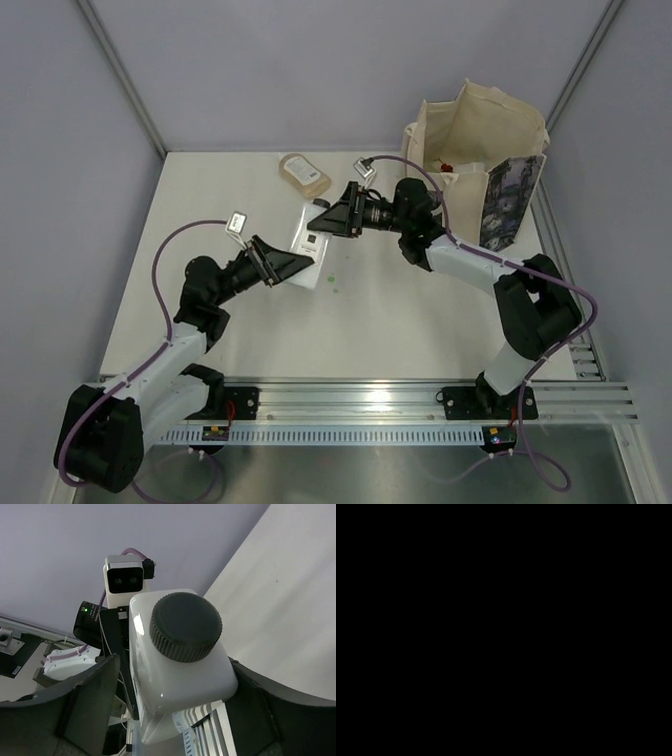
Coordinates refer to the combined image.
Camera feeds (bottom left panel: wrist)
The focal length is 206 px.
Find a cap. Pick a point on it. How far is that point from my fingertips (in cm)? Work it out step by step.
Where the fingertips would meet: pixel (167, 659), depth ≈ 14.9 cm
Cap: pixel (184, 626), depth ≈ 9.7 cm
Ahead = object depth - fingertip depth = 9.7 - 14.9 = -5.2 cm
Right of the fingertips ≈ 0.9 cm
Down from the fingertips ≈ -2.2 cm
Straight-line distance = sqrt(ahead^2 + right^2 + down^2) = sqrt((-5.2)^2 + 0.9^2 + (-2.2)^2) = 5.7 cm
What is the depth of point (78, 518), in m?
0.55
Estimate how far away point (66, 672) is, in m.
0.45
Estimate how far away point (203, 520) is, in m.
0.58
